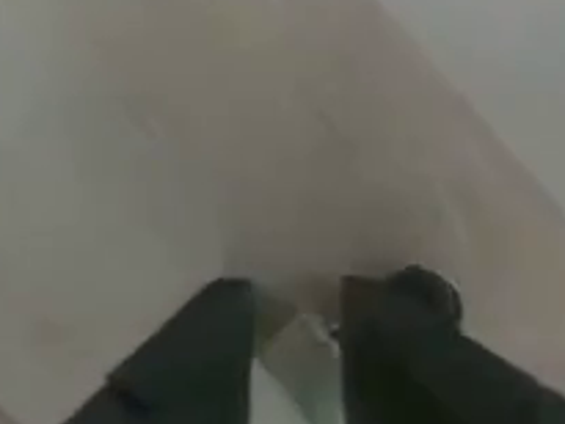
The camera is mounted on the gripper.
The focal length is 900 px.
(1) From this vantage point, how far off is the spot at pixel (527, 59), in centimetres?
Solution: Somewhere near 9.3 centimetres.
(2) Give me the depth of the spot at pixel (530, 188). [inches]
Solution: I'd say 3.8 inches.
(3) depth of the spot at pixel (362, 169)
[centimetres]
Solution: I'd estimate 9.4 centimetres.
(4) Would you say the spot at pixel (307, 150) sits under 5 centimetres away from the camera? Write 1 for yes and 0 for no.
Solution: 0
